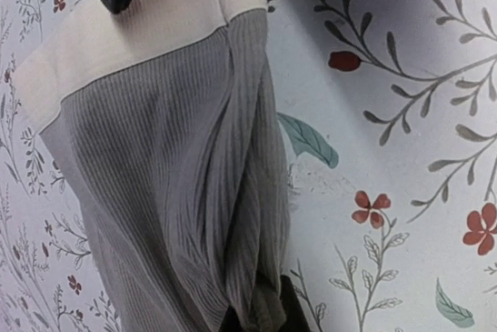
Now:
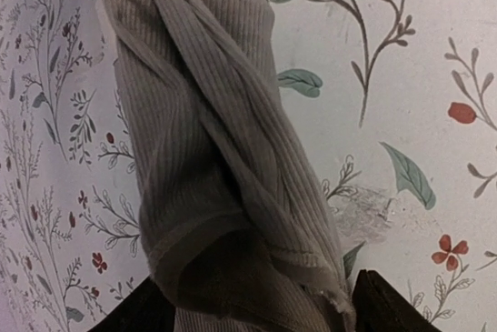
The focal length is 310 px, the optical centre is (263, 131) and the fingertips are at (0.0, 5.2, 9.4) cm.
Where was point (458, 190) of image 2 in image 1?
[360, 141]
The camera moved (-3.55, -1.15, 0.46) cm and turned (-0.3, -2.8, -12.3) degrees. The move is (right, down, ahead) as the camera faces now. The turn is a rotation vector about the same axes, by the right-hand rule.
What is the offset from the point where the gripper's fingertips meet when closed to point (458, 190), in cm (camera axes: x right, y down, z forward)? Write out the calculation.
Same point in image 1: (360, 141)
Lens distortion: too large to triangulate
Depth by eye ≈ 10.0 cm
Right of the camera ≈ 7.3 cm
Down from the camera ≈ 2.2 cm
Offset = (right, down, depth) − fingertips = (7.3, 2.2, 10.0) − (0.0, 5.2, 9.4) = (7.3, -3.0, 0.6) cm
Between the fingers? no
